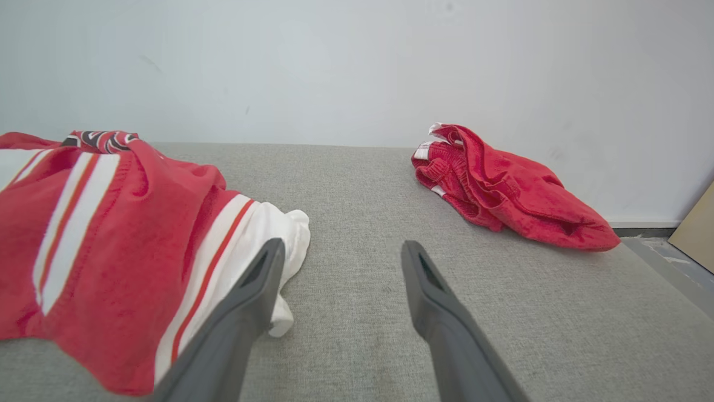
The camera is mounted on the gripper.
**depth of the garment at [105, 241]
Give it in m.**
roughly 0.119 metres

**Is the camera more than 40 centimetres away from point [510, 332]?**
no

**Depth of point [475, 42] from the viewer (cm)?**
roughly 58.0 centimetres

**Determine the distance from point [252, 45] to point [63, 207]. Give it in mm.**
roughly 503 millimetres

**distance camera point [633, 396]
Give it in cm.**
roughly 17.1 centimetres

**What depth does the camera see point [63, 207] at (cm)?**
roughly 12.3 centimetres

